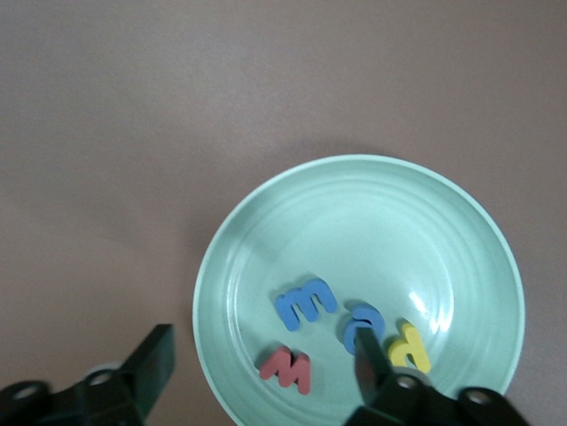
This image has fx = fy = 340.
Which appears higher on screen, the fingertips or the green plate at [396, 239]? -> the green plate at [396, 239]
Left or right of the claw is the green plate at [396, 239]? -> right
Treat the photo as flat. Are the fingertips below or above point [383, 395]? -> above
